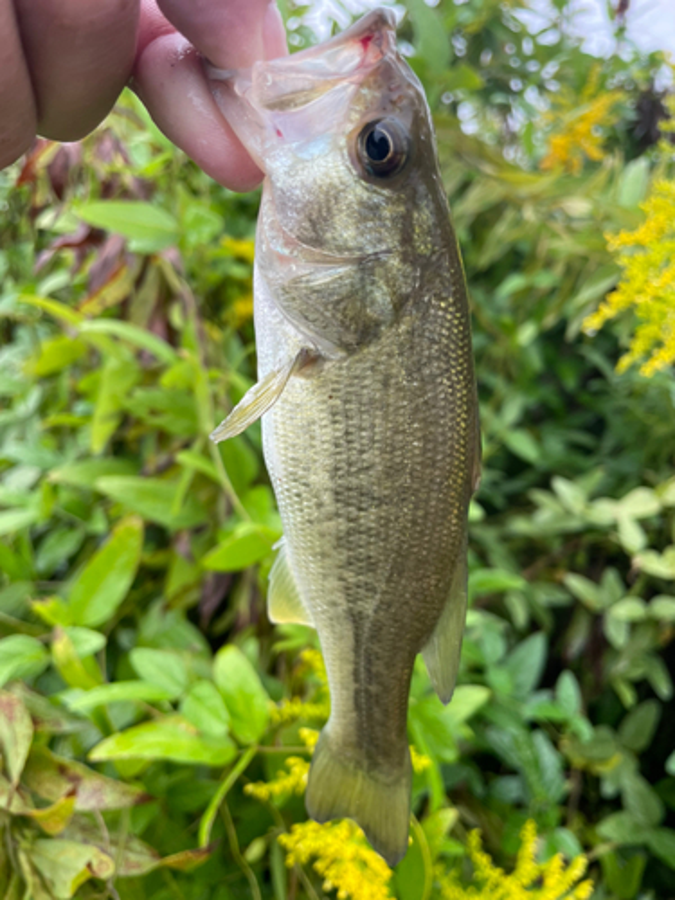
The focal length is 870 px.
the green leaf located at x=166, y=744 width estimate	2.1cm
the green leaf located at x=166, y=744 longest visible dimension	6.5cm
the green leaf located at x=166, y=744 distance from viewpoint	41.3cm
